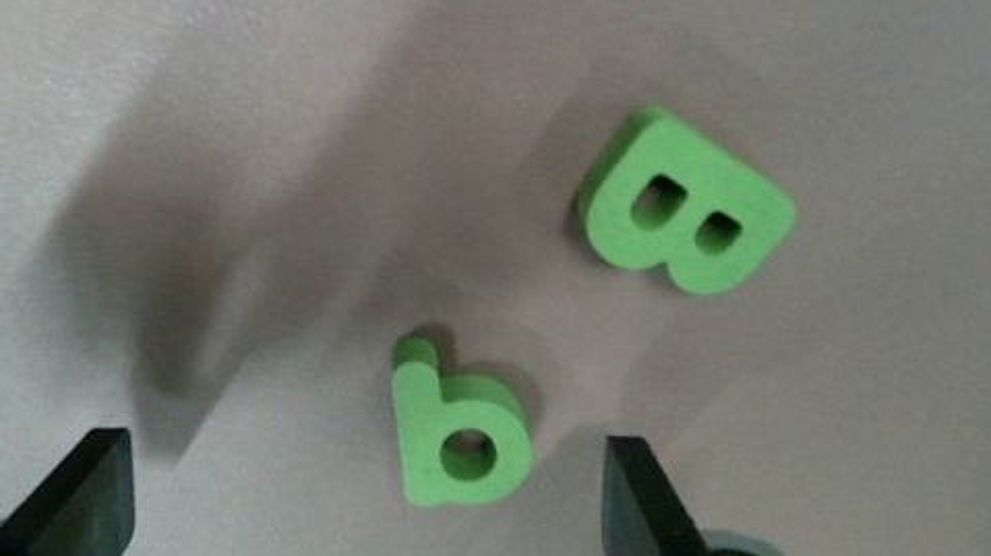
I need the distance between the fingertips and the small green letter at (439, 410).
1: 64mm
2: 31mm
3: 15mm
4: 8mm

2

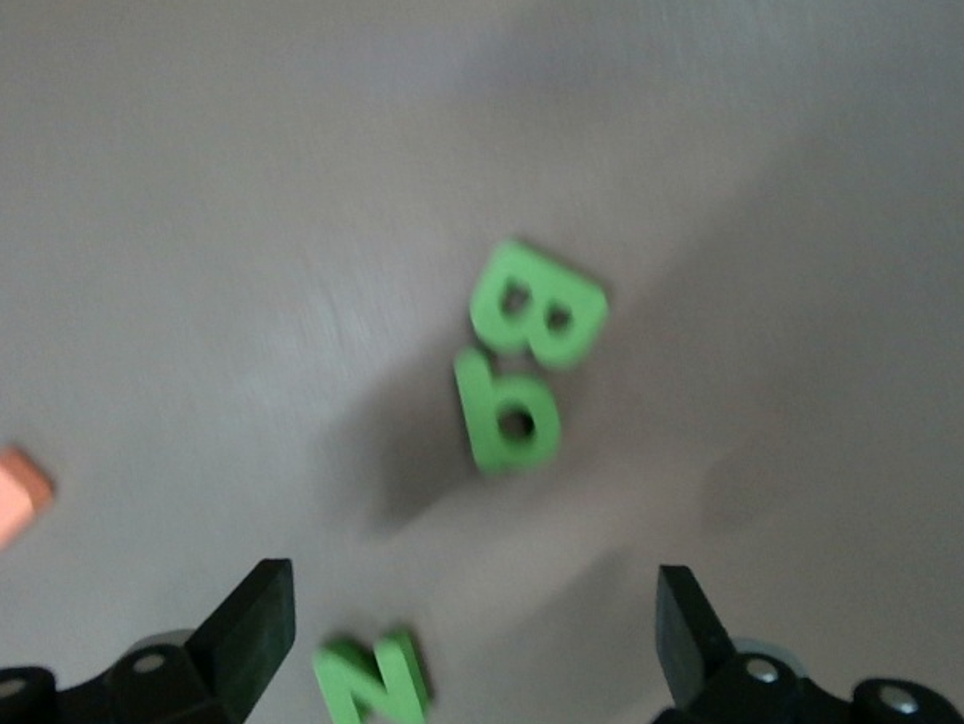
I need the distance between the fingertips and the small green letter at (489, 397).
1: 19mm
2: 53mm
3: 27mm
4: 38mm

2

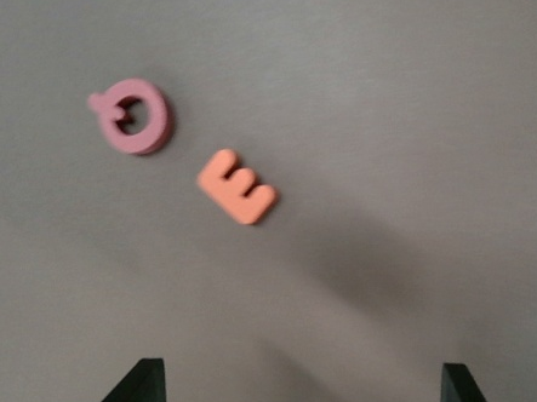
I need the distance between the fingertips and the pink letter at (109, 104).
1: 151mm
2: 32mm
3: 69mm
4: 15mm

1

